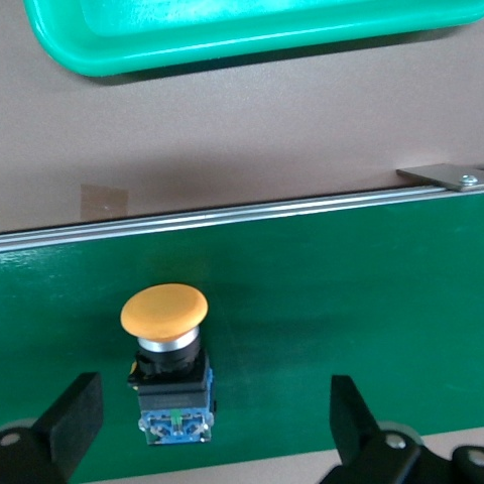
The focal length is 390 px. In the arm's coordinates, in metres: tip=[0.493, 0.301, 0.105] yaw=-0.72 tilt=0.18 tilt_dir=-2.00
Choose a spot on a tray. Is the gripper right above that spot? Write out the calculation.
Tray: at (105, 37)
Going straight down, the gripper lands at: (219, 334)
Offset right in the picture: about -0.059 m
Offset up in the picture: about 0.152 m
Picture right, in the arm's axes = (cos(yaw), sin(yaw)) = (cos(-0.72), sin(-0.72)) = (0.752, -0.659)
Picture up, in the arm's axes = (-sin(yaw), cos(yaw)) = (0.659, 0.752)
Move = offset right * picture right + offset up * picture up = -0.059 * (0.752, -0.659) + 0.152 * (0.659, 0.752) = (0.056, 0.153) m
New position = tip + move = (0.493, 0.301) + (0.056, 0.153) = (0.549, 0.454) m
Length of the move = sqrt(0.056^2 + 0.153^2) = 0.163 m
Lined up (within 0.02 m)? 0.163 >= 0.02, so no
